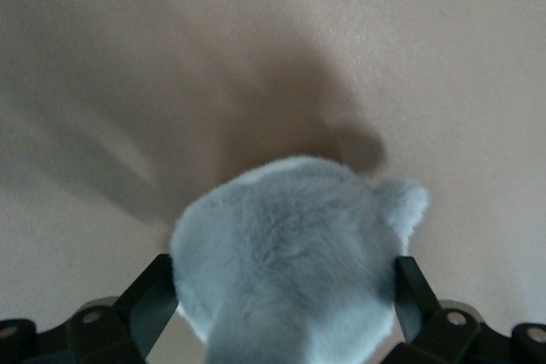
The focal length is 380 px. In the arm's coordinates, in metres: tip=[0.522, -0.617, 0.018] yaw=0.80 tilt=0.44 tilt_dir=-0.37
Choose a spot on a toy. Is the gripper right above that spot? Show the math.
Toy: pixel (289, 249)
Spot straight below the gripper: (279, 239)
Offset right in the picture ≈ 0.000 m
Offset up in the picture ≈ 0.043 m, after correcting for the viewing angle (in raw pixels, the point is below the landing spot)
Picture right, in the arm's axes = (cos(yaw), sin(yaw)) = (cos(0.80), sin(0.80)) = (0.697, 0.717)
Picture up, in the arm's axes = (-sin(yaw), cos(yaw)) = (-0.717, 0.697)
Move = offset right · picture right + offset up · picture up = 0.000 · (0.697, 0.717) + 0.043 · (-0.717, 0.697) = (-0.031, 0.030) m
Target = tip + move = (0.522, -0.617) + (-0.031, 0.030) = (0.491, -0.587) m
Distance to move = √((-0.031)² + 0.030²) = 0.043 m
Lined up (within 0.02 m)? 0.043 ≥ 0.02, so no
